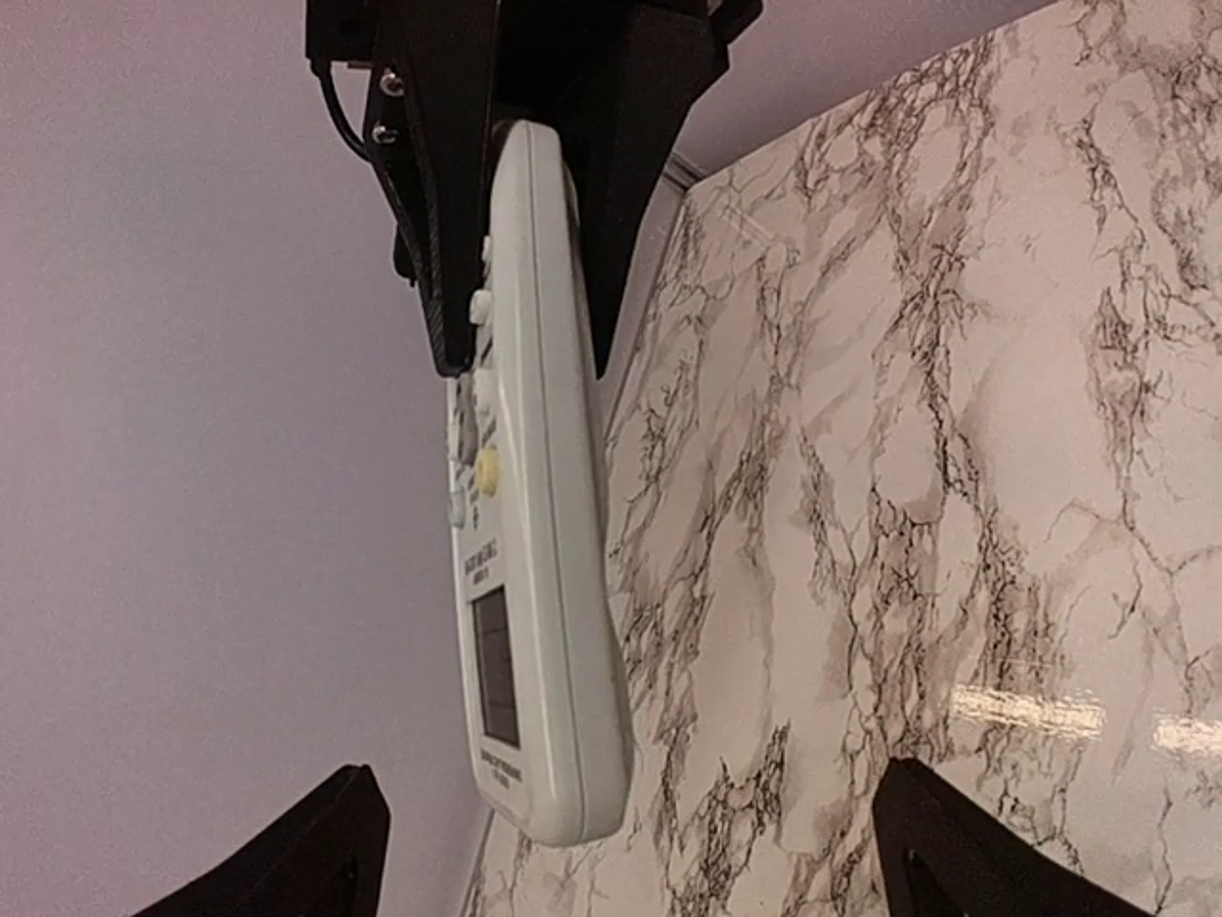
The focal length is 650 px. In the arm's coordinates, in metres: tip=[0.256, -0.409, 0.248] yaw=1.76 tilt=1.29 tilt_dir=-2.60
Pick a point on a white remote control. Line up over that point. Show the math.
White remote control: pixel (548, 726)
Where the gripper would land: (629, 807)
Offset right in the image ≈ 0.009 m, ignoring height (the point only appears left of the landing spot because of the viewpoint)
Offset up in the image ≈ 0.008 m
Image right, in the arm's axes = (cos(yaw), sin(yaw)) = (cos(1.76), sin(1.76)) = (-0.188, 0.982)
Image up, in the arm's axes = (-sin(yaw), cos(yaw)) = (-0.982, -0.188)
Move = offset right · image right + offset up · image up = 0.009 · (-0.188, 0.982) + 0.008 · (-0.982, -0.188) = (-0.010, 0.007) m
Goal = tip + move = (0.256, -0.409) + (-0.010, 0.007) = (0.246, -0.402) m
Length of the move = √((-0.010)² + 0.007²) = 0.012 m
Lined up before the move (within 0.02 m)? 0.012 < 0.02, so yes
